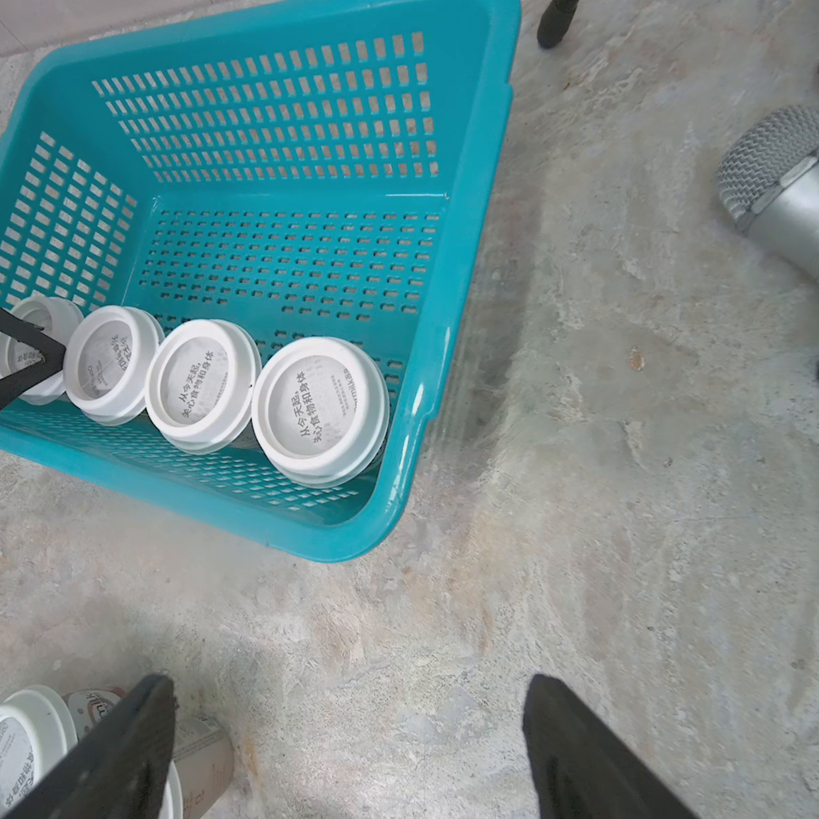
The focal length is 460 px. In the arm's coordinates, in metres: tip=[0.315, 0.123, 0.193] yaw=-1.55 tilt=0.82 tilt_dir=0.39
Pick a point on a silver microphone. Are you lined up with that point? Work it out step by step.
Silver microphone: pixel (807, 197)
Spot straight below the gripper: (468, 621)
Offset right in the picture ≈ 0.165 m
Offset up in the picture ≈ 0.175 m
Picture right, in the arm's axes = (cos(yaw), sin(yaw)) = (cos(-1.55), sin(-1.55)) = (0.021, -1.000)
Picture up, in the arm's axes = (-sin(yaw), cos(yaw)) = (1.000, 0.021)
Move = offset right × picture right + offset up × picture up = 0.165 × (0.021, -1.000) + 0.175 × (1.000, 0.021) = (0.178, -0.161) m
New position = tip + move = (0.315, 0.123) + (0.178, -0.161) = (0.493, -0.038) m
Distance to move = √(0.178² + (-0.161)²) = 0.240 m
Lined up (within 0.02 m)? 0.240 ≥ 0.02, so no
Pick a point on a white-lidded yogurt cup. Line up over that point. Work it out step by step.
White-lidded yogurt cup: pixel (202, 373)
Spot straight below the gripper: (468, 621)
Offset right in the picture ≈ -0.136 m
Offset up in the picture ≈ 0.129 m
Picture right, in the arm's axes = (cos(yaw), sin(yaw)) = (cos(-1.55), sin(-1.55)) = (0.021, -1.000)
Picture up, in the arm's axes = (-sin(yaw), cos(yaw)) = (1.000, 0.021)
Move = offset right × picture right + offset up × picture up = -0.136 × (0.021, -1.000) + 0.129 × (1.000, 0.021) = (0.126, 0.139) m
New position = tip + move = (0.315, 0.123) + (0.126, 0.139) = (0.441, 0.262) m
Distance to move = √(0.126² + 0.139²) = 0.188 m
Lined up before moving (within 0.02 m)? 0.188 ≥ 0.02, so no
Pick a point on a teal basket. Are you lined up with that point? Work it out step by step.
Teal basket: pixel (243, 166)
Spot straight below the gripper: (468, 621)
Offset right in the picture ≈ -0.145 m
Offset up in the picture ≈ 0.304 m
Picture right, in the arm's axes = (cos(yaw), sin(yaw)) = (cos(-1.55), sin(-1.55)) = (0.021, -1.000)
Picture up, in the arm's axes = (-sin(yaw), cos(yaw)) = (1.000, 0.021)
Move = offset right × picture right + offset up × picture up = -0.145 × (0.021, -1.000) + 0.304 × (1.000, 0.021) = (0.301, 0.151) m
New position = tip + move = (0.315, 0.123) + (0.301, 0.151) = (0.616, 0.274) m
Distance to move = √(0.301² + 0.151²) = 0.337 m
Lined up (within 0.02 m)? 0.337 ≥ 0.02, so no
